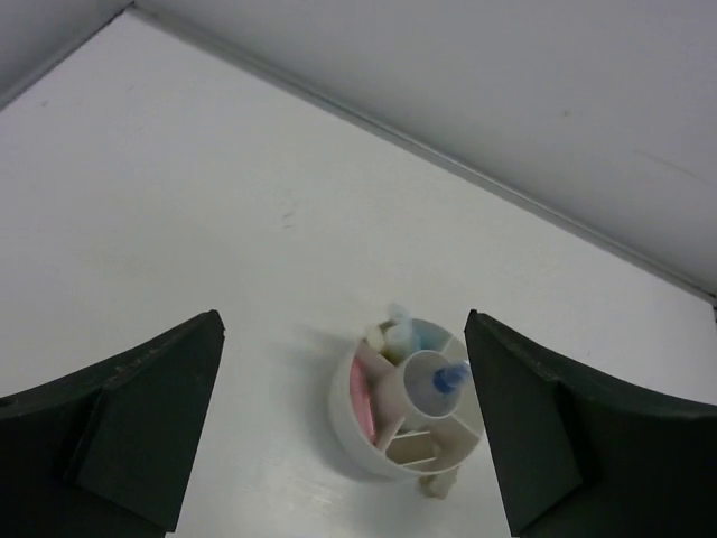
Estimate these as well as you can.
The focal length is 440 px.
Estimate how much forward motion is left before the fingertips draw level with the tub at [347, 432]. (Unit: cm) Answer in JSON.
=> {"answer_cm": 6.3}
